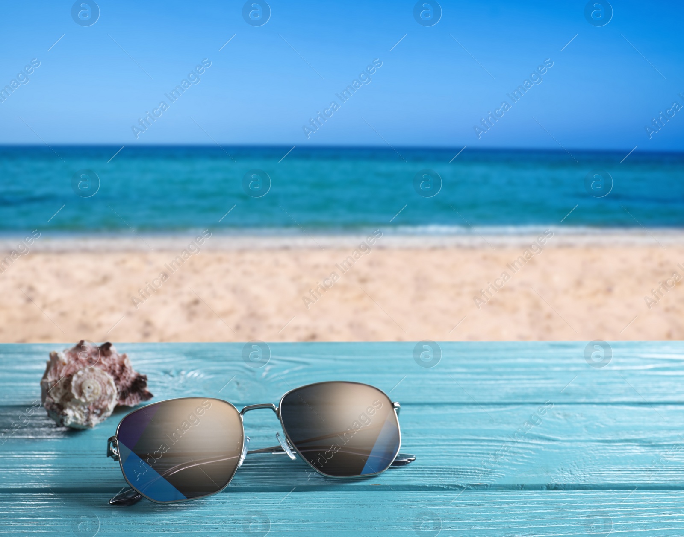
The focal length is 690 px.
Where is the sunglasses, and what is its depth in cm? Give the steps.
Location: (222, 444)
Endpoints: (107, 455), (396, 422)
Apparent size = sqrt((396 - 107)^2 + (455 - 422)^2) = 291 px
Real size: about 14.0 cm
Distance = focal length * real size / apparent size = 690 * 14.0 / 291 = 33.2 cm
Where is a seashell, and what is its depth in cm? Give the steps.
Location: (89, 384)
Endpoints: (42, 393), (145, 375)
Apparent size = sqrt((145 - 42)^2 + (393 - 375)^2) = 105 px
Real size: about 5.4 cm
Distance = focal length * real size / apparent size = 690 * 5.4 / 105 = 35.5 cm
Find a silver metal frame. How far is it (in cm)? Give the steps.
Location: (273, 450)
Endpoints: (107, 454), (398, 419)
Apparent size = sqrt((398 - 107)^2 + (454 - 419)^2) = 293 px
Real size: about 13.5 cm
Distance = focal length * real size / apparent size = 690 * 13.5 / 293 = 31.8 cm
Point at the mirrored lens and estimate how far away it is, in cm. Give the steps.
Location: (181, 448)
Endpoints: (120, 460), (243, 434)
Apparent size = sqrt((243 - 120)^2 + (460 - 434)^2) = 126 px
Real size: about 5.9 cm
Distance = focal length * real size / apparent size = 690 * 5.9 / 126 = 32.3 cm
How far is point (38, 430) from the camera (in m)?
0.36
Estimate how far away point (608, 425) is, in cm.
36.9
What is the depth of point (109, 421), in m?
0.36
